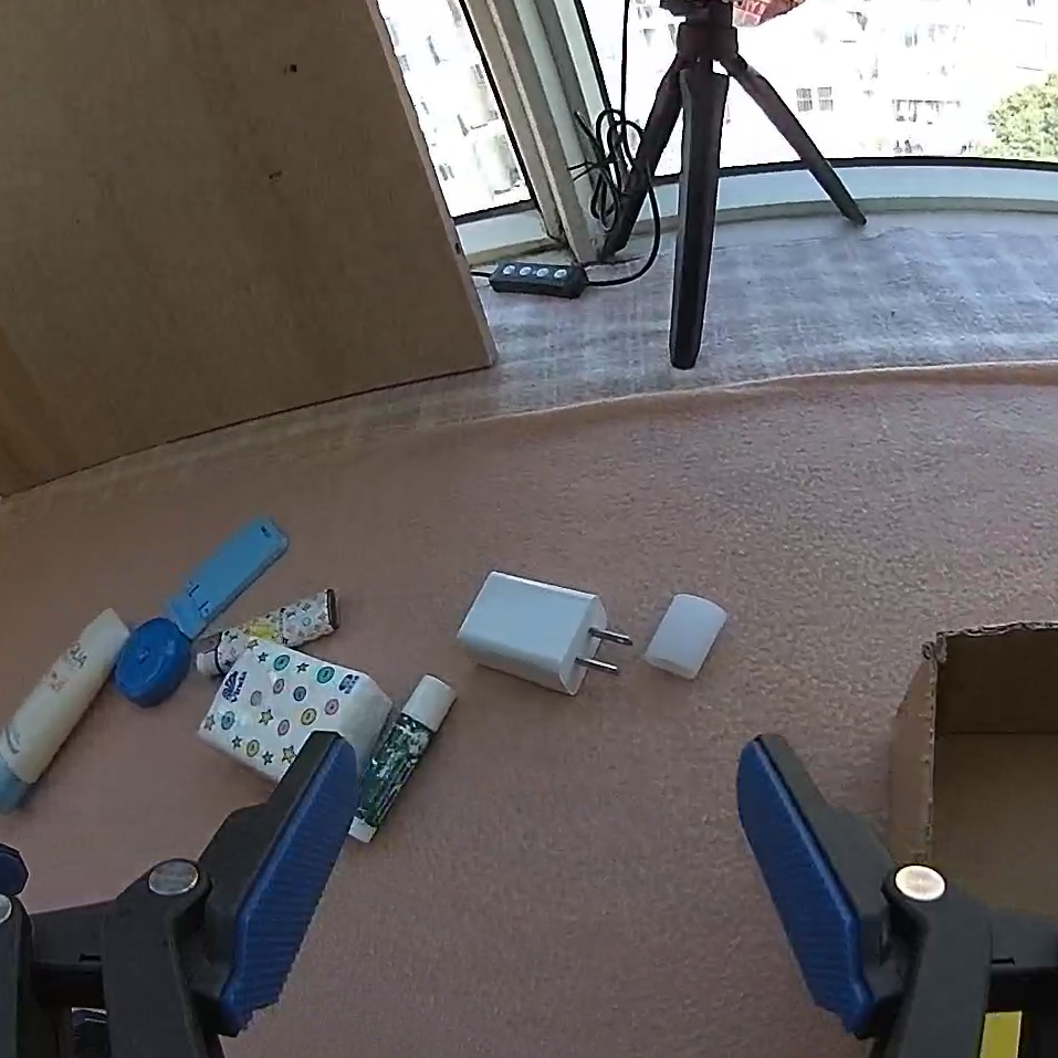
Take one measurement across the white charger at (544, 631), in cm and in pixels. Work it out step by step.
True size ≈ 5.2 cm
Edge pixels: (471, 606), (597, 650)
Apparent size = √((597 - 471)² + (650 - 606)²) = 133 px
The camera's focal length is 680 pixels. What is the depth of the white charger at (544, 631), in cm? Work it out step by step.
Depth = focal length × true size / apparent size = 680 × 5.2 / 133 = 26.6 cm
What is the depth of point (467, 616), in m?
0.267
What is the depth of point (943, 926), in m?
0.060
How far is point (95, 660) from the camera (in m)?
0.322
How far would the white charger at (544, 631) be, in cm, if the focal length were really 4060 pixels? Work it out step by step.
Depth = focal length × true size / apparent size = 4060 × 5.2 / 133 = 158.7 cm
